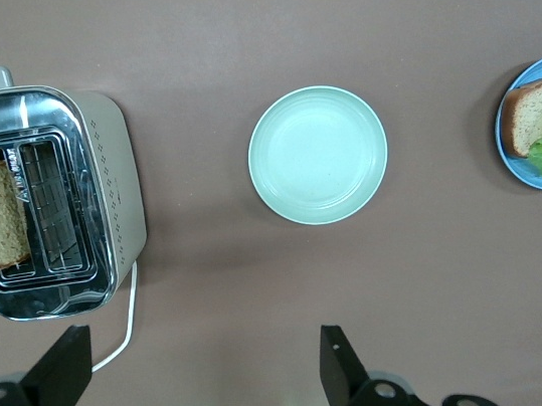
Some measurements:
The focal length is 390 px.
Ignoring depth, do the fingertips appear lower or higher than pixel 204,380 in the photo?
higher
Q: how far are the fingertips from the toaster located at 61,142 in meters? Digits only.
0.30
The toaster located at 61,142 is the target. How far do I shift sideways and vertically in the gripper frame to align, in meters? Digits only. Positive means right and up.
(-0.16, 0.09)
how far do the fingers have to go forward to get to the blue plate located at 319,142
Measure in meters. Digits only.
0.41
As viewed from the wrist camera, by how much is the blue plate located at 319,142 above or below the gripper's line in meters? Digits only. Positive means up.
0.09
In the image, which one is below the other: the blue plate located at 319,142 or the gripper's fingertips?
the gripper's fingertips
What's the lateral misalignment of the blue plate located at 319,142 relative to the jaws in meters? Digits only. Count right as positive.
0.14
